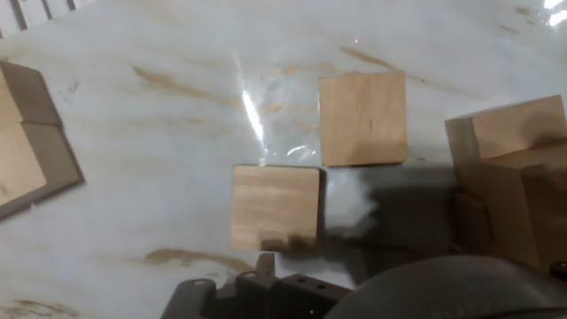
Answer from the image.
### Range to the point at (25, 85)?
31.1 centimeters

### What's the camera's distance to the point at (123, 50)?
33.3 centimeters

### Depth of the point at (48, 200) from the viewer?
34.2 centimeters

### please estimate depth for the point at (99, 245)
34.2 centimeters

